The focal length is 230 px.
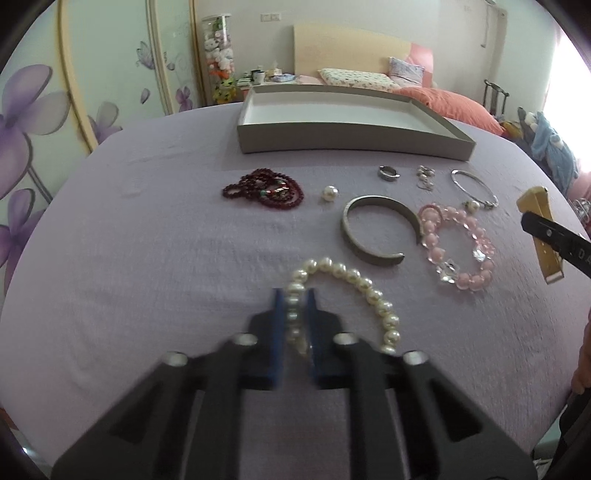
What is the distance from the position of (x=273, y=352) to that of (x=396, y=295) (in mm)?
93

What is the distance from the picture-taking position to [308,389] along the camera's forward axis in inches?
3.85

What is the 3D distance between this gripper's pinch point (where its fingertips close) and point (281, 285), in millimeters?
13

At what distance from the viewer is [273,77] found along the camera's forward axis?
1586 mm

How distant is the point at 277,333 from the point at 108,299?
0.14 m

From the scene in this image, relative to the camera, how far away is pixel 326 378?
0.213 feet

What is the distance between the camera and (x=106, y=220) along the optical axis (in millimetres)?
175

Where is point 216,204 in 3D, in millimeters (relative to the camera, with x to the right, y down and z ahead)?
(-66, -31, 182)

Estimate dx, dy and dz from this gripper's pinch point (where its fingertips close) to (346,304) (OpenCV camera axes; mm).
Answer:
(31, 3, -3)

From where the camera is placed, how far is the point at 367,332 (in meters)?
0.12

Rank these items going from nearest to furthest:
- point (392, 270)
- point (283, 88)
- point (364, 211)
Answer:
1. point (392, 270)
2. point (364, 211)
3. point (283, 88)

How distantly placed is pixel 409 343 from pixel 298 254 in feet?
0.30

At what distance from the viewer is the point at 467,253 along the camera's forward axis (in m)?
0.15

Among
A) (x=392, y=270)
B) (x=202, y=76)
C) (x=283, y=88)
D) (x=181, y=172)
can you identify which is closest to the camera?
(x=392, y=270)

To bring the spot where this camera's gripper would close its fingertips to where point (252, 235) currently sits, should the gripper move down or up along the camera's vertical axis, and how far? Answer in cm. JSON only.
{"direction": "up", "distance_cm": 3.9}

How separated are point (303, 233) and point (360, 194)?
70mm

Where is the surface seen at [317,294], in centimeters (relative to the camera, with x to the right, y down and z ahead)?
(1.4, 3.2, 13.2)

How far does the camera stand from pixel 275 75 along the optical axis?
5.211 feet

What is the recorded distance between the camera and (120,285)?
0.13 metres

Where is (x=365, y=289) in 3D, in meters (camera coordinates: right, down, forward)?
(0.043, 0.029, 0.129)

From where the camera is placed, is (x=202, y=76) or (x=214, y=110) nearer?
(x=214, y=110)

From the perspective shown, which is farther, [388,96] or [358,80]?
[358,80]

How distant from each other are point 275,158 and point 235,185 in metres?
0.06

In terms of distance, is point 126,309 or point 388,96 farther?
point 388,96

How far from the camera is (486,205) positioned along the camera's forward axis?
18.7 cm

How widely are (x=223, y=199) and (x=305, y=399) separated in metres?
0.16

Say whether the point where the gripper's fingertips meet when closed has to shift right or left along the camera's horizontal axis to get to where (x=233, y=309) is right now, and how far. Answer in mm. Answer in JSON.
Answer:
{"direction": "left", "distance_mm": 35}
